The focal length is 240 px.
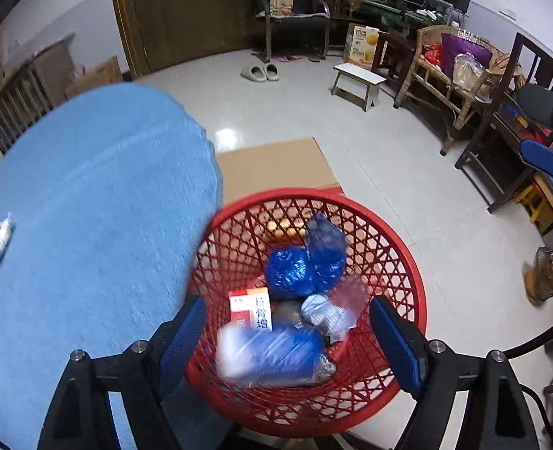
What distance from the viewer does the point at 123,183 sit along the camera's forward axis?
0.200 meters

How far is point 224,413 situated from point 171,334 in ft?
0.402

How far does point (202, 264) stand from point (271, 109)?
1.299 meters

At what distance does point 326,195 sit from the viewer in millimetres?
250

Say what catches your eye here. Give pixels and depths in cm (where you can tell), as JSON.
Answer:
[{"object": "red basket", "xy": [414, 279], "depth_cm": 20.1}, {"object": "blue cloth", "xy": [93, 201], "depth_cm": 19.0}, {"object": "blue plastic bag", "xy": [291, 273], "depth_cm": 27.0}, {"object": "clear crumpled container", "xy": [329, 311]}]

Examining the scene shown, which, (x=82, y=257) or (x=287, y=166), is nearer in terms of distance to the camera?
(x=82, y=257)

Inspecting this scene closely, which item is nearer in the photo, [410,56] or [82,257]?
[82,257]

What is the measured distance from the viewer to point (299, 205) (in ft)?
0.855

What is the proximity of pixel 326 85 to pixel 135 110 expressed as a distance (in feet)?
5.216

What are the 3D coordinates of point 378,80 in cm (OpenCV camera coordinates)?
(61.1, -89.3, 117.1)

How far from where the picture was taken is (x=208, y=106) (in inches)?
53.65

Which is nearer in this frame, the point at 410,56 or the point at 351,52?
the point at 410,56

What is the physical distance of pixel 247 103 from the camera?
135.9 cm

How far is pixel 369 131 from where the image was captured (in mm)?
1212

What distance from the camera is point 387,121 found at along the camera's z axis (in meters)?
1.282

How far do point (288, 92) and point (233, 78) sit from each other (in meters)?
0.505

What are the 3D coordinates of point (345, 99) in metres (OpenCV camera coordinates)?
(0.449, -0.844, 1.395)

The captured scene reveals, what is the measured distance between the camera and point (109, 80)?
4.459ft
